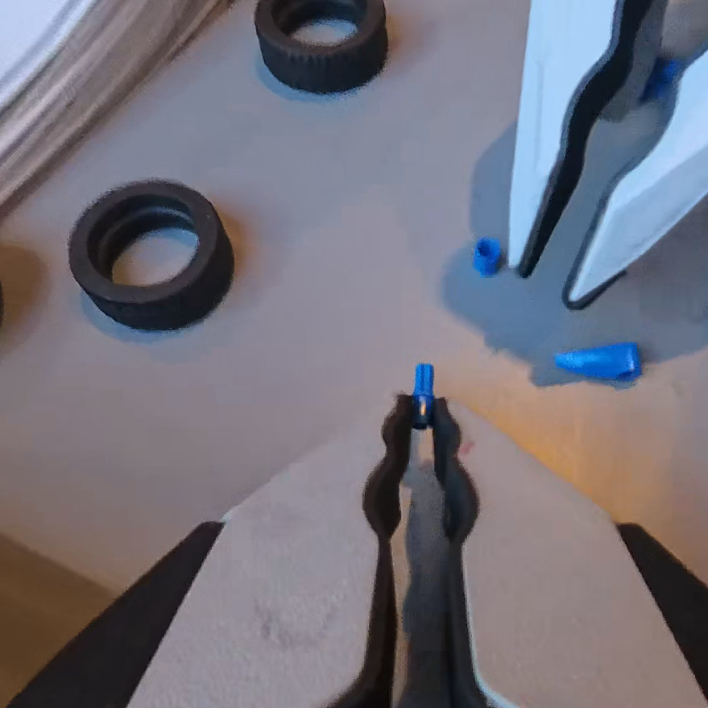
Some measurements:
Looking at this photo, is point 256,0 or point 576,554 farther from where the picture was taken?
A: point 256,0
B: point 576,554
A
What's the camera's distance to point 199,353?
A: 37.6 centimeters
B: 52.7 centimeters
C: 26.8 centimeters
D: 19.1 centimeters
D
What distance is point 597,110 from the camera at?
A: 8.0 centimeters
B: 32.5 centimeters
C: 16.2 centimeters
C
Is point 101,478 nearer the camera than point 409,631 is?
A: No
B: Yes
A
please estimate depth for point 672,462
A: 73.1 centimeters
B: 15.9 centimeters
C: 34.0 centimeters
B
